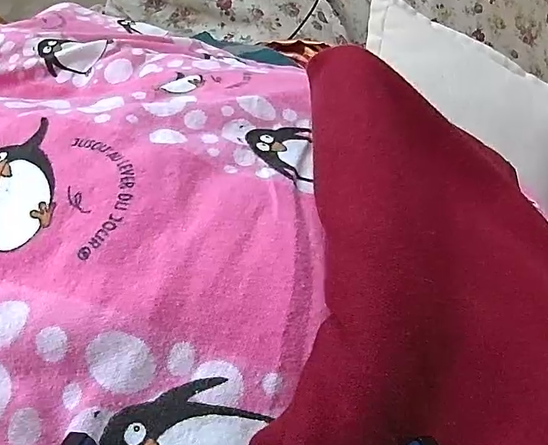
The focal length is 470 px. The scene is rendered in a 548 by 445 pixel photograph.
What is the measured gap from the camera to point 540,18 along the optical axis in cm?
69.0

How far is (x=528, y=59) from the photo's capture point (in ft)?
2.311

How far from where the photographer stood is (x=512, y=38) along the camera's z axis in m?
0.699

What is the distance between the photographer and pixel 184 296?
0.127 meters

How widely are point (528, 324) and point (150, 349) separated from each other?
12.2 cm

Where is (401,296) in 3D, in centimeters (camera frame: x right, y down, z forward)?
(3.5, 1.9, 12.6)

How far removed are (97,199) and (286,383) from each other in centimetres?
8.1

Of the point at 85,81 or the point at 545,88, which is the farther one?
the point at 545,88

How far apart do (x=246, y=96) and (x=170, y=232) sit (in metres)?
0.101

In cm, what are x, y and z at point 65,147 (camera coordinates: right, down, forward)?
(-7.2, -2.9, 15.5)

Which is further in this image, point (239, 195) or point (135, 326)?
point (239, 195)

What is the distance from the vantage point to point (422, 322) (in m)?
0.126

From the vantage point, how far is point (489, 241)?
0.162 m

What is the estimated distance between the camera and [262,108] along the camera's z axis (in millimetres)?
214

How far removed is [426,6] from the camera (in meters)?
0.695

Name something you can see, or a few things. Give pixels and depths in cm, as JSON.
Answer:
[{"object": "dark red garment", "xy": [472, 324], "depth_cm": 13.6}, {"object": "white pillow", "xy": [480, 93], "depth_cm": 62.5}]

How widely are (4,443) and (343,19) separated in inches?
29.39

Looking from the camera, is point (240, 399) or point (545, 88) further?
point (545, 88)
